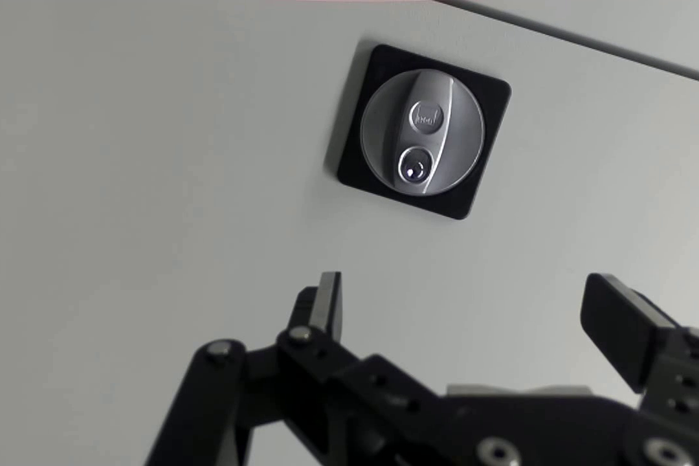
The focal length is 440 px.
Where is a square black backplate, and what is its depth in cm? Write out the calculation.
Location: (392, 60)
Opposite edges: (401, 201), (444, 63)
Size in the image = √((444 − 401)² + (201 − 63)²) = 145 px
Physical size ≈ 8.6 cm
Depth = focal length × physical size ÷ size in the image = 440 × 8.6 ÷ 145 = 26.1 cm
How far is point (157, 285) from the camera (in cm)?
29.8
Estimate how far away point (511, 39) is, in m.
0.26
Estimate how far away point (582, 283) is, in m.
0.29
